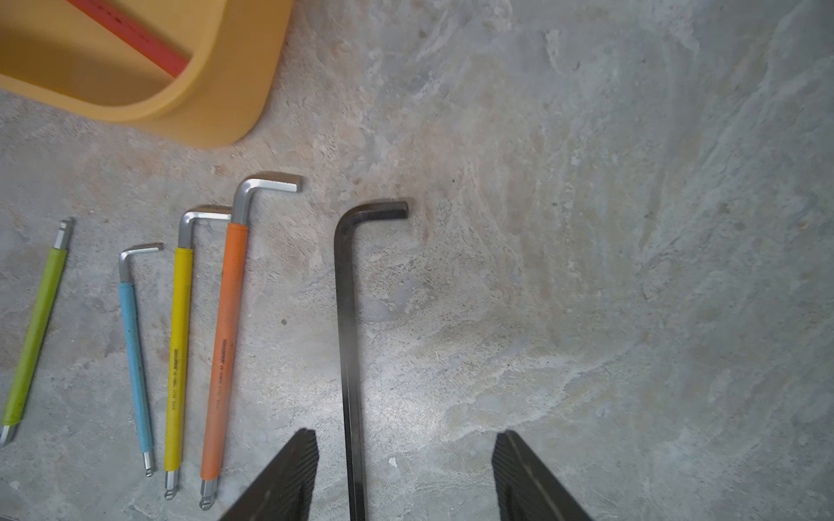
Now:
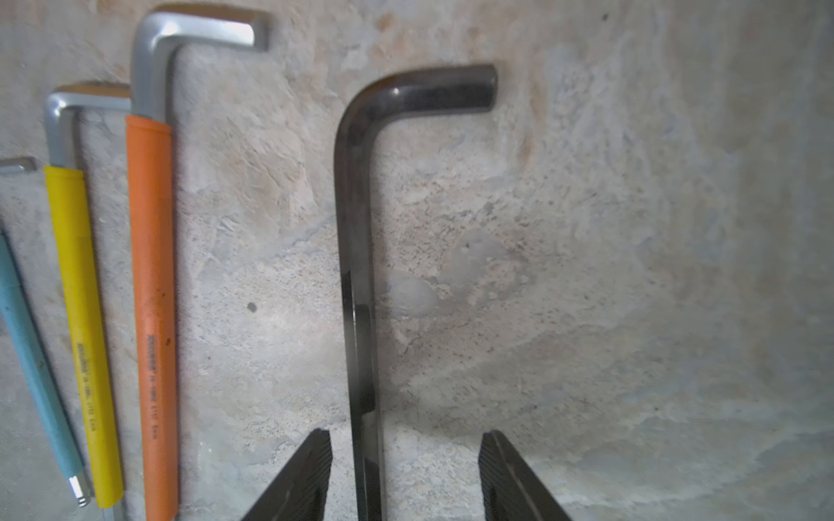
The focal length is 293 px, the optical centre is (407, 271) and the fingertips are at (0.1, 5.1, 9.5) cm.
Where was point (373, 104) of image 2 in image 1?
[353, 216]
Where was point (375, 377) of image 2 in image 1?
[356, 360]
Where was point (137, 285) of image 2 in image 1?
[221, 310]
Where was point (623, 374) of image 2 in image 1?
[488, 346]
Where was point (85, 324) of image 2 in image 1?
[181, 337]
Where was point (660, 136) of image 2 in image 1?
[484, 228]
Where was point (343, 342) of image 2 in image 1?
[337, 339]
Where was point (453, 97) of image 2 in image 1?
[389, 214]
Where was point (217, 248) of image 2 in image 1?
[266, 289]
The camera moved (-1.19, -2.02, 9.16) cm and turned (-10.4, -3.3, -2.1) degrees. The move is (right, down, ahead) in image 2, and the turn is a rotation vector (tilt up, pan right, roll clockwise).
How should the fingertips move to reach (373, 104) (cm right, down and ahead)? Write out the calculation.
In image 1: (353, 216)
Lens distortion: small
With the camera's turn undone = (353, 216) rotated by (10.4, 3.3, 2.1) degrees = (371, 157)
Shift in y = 157 - 104 = 53 px
Pixels from centre = 157 - 271 = -114 px
Depth = (focal length · move down - pixels from centre · move ahead) / shift = (293 · (-2.02) - (-114) · 9.16) / 53 = (-591.86 - (-1044.24)) / 53 = 452.38 / 53 = 8.5 cm
Right of the camera ≈ -1.0 cm
Down from the camera ≈ -4.5 cm
From the fingertips = (right, down, depth) - fingertips = (-1.0, -4.5, 8.5) - (0.1, 5.1, 9.5) = (-1.1, -9.6, -1.0) cm
Between the fingers? no
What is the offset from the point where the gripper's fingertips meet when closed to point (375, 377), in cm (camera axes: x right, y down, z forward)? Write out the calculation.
In image 1: (356, 360)
Lens distortion: small
With the camera's turn undone = (356, 360) rotated by (10.4, 3.3, 2.1) degrees = (373, 302)
Shift in y = 302 - 377 = -75 px
Pixels from centre = 302 - 271 = 31 px
Depth = (focal length · move down - pixels from centre · move ahead) / shift = (293 · (-2.02) - 31 · 9.16) / (-75) = (-591.86 - 283.96) / (-75) = -875.82 / (-75) = 11.7 cm
Right of the camera ≈ -1.3 cm
Down from the camera ≈ 4.0 cm
From the fingertips = (right, down, depth) - fingertips = (-1.3, 4.0, 11.7) - (0.1, 5.1, 9.5) = (-1.4, -1.1, 2.2) cm
Between the fingers? no
